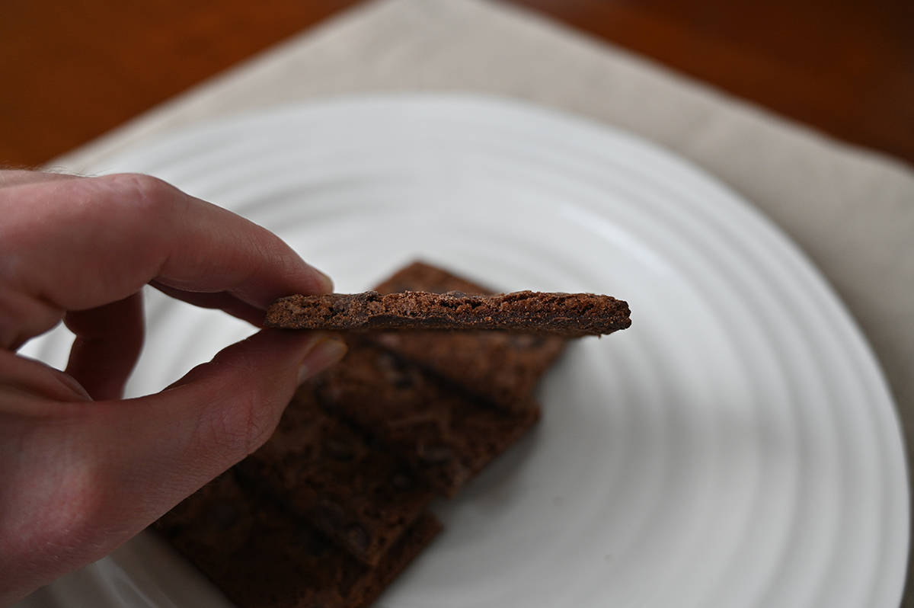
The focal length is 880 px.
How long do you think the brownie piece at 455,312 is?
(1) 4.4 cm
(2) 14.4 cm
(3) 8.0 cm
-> 3
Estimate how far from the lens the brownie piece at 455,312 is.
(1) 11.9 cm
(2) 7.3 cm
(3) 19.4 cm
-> 3
